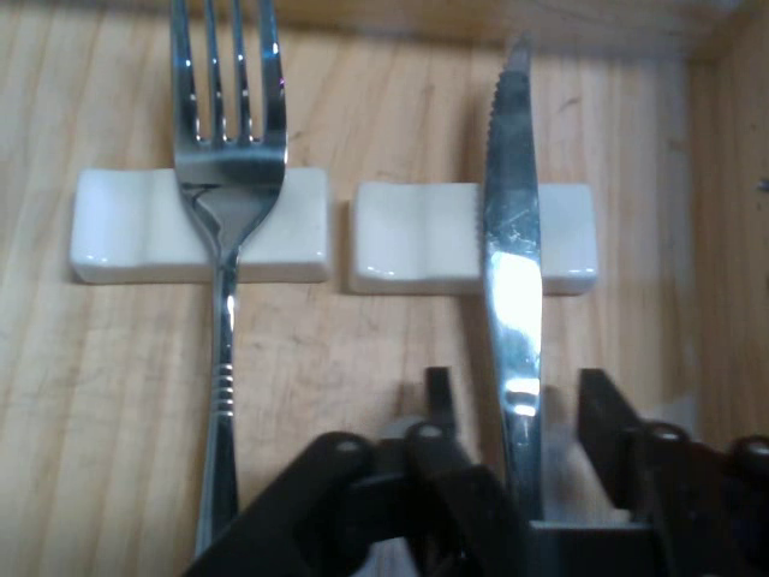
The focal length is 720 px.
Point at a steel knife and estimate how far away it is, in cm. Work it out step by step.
Location: (513, 239)
Edge pixels: (483, 280), (541, 279)
Size in pixels = √((541 − 483)² + (280 − 279)²) = 58 px
Physical size ≈ 1.7 cm
Depth = focal length × physical size / size in pixels = 720 × 1.7 / 58 = 21.1 cm
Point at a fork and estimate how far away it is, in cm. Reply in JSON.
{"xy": [228, 180], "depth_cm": 20.8}
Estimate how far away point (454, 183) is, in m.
0.22
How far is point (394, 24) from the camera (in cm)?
25.1
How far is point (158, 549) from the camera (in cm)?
20.6
